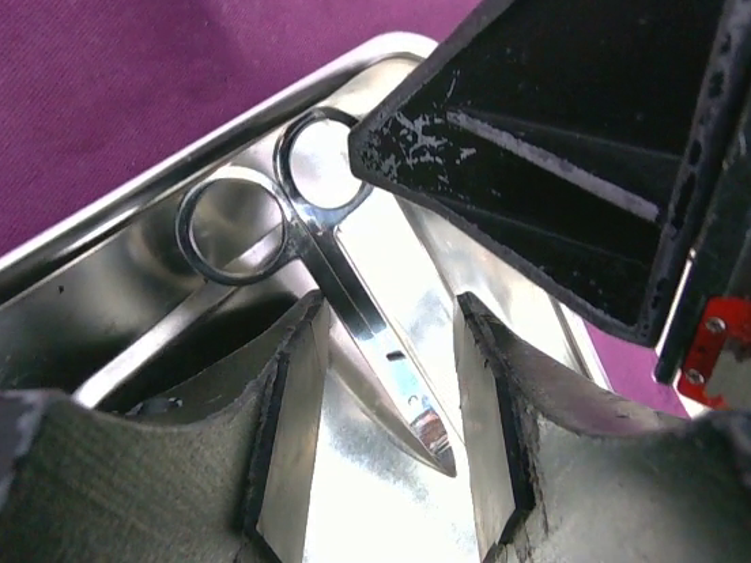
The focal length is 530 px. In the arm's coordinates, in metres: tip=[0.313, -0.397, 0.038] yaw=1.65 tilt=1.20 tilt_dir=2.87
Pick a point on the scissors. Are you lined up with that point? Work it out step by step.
Scissors: at (309, 242)
Spot straight below the gripper: (354, 308)
Error right in the image ≈ -0.018 m
Error up in the image ≈ 0.018 m
Image right, in the arm's axes = (cos(yaw), sin(yaw)) = (cos(1.65), sin(1.65)) = (-0.079, 0.997)
Image up, in the arm's axes = (-sin(yaw), cos(yaw)) = (-0.997, -0.079)
Move = error right × image right + error up × image up = -0.018 × (-0.079, 0.997) + 0.018 × (-0.997, -0.079) = (-0.017, -0.019) m
New position = tip + move = (0.313, -0.397) + (-0.017, -0.019) = (0.296, -0.416) m
Length of the move = √((-0.017)² + (-0.019)²) = 0.025 m
Lined up (within 0.02 m)? 0.025 ≥ 0.02, so no
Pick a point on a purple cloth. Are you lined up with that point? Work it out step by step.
Purple cloth: at (110, 33)
Spot straight below the gripper: (354, 308)
Error right in the image ≈ -0.074 m
Error up in the image ≈ 0.061 m
Image right, in the arm's axes = (cos(yaw), sin(yaw)) = (cos(1.65), sin(1.65)) = (-0.079, 0.997)
Image up, in the arm's axes = (-sin(yaw), cos(yaw)) = (-0.997, -0.079)
Move = error right × image right + error up × image up = -0.074 × (-0.079, 0.997) + 0.061 × (-0.997, -0.079) = (-0.055, -0.079) m
New position = tip + move = (0.313, -0.397) + (-0.055, -0.079) = (0.258, -0.476) m
Length of the move = √((-0.055)² + (-0.079)²) = 0.096 m
Lined up (within 0.02 m)? 0.096 ≥ 0.02, so no
